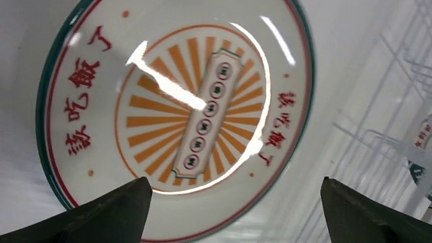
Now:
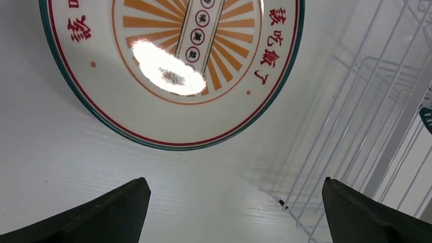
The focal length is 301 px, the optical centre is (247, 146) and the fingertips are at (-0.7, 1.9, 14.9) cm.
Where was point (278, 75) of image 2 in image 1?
[283, 156]
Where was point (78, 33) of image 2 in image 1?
[76, 145]
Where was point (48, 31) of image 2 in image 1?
[43, 153]
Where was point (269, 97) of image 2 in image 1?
[273, 178]
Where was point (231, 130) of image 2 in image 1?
[234, 214]
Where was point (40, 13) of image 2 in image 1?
[36, 137]
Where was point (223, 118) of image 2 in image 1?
[224, 203]
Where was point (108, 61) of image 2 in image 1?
[106, 166]
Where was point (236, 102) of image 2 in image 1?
[239, 185]
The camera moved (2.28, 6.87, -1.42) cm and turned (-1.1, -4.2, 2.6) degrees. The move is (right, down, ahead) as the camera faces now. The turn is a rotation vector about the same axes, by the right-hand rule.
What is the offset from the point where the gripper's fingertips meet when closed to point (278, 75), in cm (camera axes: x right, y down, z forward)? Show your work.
Match in image 1: (283, 156)
Lens distortion: small
Corrected for the turn = (283, 156) rotated by (1.1, 4.2, -2.6) degrees = (306, 148)
Disparity in y = 148 − 75 = 73 px
Pixels from centre = 148 − 146 = 2 px
Depth = (focal length × move down − pixels from centre × move ahead) ÷ disparity = (301 × 6.87 − 2 × (-1.42)) ÷ 73 = (2067.87 − (-2.84)) ÷ 73 = 2070.71 ÷ 73 = 28.4 cm
Right of the camera = (x − centre x) × depth ÷ focal length = (278 − 247) × 28.4 ÷ 301 = 2.9 cm
Down from the camera = (y − centre y) × depth ÷ focal length = (75 − 146) × 28.4 ÷ 301 = -6.7 cm
Offset = (right, down, depth) − fingertips = (2.9, -6.7, 28.4) − (-0.7, 1.9, 14.9) = (3.6, -8.6, 13.5) cm
If I closed now, would that point be between the fingertips? no
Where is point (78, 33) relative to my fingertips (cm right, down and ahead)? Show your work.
Match in image 1: (76, 145)
Lens distortion: small
Corrected for the turn = (76, 145) rotated by (1.1, 4.2, -2.6) degrees = (104, 146)
Disparity in y = 146 − 33 = 113 px
Pixels from centre = 146 − 146 = 0 px
Depth = (focal length × move down − pixels from centre × move ahead) ÷ disparity = (301 × 6.87 − 0 × (-1.42)) ÷ 113 = (2067.87 − 0) ÷ 113 = 2067.87 ÷ 113 = 18.3 cm
Right of the camera ≈ -10.4 cm
Down from the camera ≈ -7.0 cm
Offset = (right, down, depth) − fingertips = (-10.4, -7.0, 18.3) − (-0.7, 1.9, 14.9) = (-9.7, -8.9, 3.4) cm
If I closed now, would that point be between the fingertips? no
